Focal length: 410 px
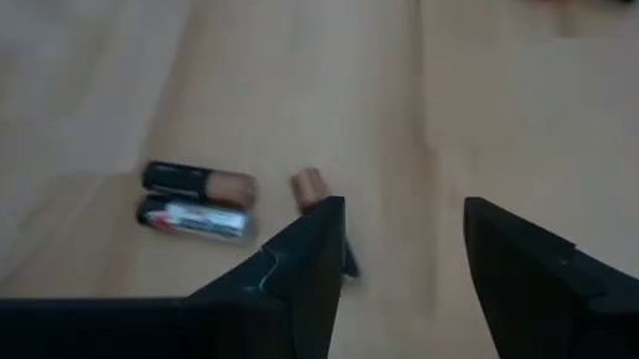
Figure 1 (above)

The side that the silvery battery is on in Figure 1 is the left.
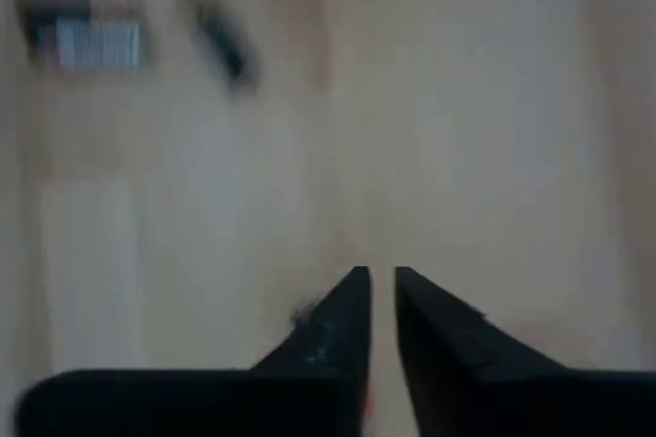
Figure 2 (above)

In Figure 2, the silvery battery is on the left.
